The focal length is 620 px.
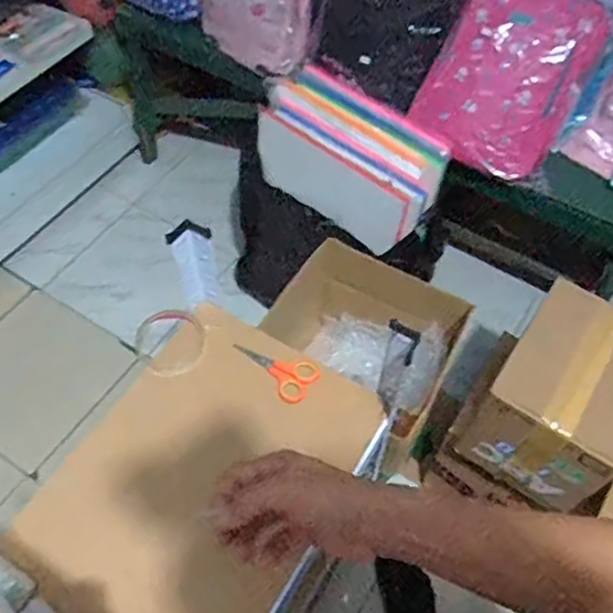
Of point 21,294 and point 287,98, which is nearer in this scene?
point 287,98

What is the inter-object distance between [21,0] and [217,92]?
0.547 metres

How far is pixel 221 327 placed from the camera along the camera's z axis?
81.9 cm

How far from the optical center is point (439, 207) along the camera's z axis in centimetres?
162.0

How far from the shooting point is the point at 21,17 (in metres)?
1.611

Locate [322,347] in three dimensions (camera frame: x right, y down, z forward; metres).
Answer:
(0.029, 0.074, 1.118)

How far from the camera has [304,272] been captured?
104.2 cm

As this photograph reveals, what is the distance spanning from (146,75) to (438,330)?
1.227m

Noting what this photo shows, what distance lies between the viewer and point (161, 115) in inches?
71.80

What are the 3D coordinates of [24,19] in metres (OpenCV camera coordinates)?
(-0.727, -0.742, 1.606)

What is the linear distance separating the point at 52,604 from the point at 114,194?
1.401m

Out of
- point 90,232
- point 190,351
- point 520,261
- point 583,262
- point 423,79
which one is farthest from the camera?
point 90,232

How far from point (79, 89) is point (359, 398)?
1410 mm

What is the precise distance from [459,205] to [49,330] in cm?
115.5

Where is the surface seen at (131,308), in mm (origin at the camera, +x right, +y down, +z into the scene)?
(-501, 5, 1782)

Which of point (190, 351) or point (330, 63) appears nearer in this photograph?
point (190, 351)

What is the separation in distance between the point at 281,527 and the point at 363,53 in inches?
41.91

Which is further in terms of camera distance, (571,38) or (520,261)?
(520,261)

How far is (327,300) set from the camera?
1060 mm

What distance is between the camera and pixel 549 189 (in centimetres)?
128.5

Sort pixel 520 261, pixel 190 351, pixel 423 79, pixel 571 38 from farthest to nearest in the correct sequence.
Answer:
pixel 520 261 > pixel 423 79 > pixel 571 38 > pixel 190 351

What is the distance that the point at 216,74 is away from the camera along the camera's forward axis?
158.6cm

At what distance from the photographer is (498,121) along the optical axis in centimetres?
120.2
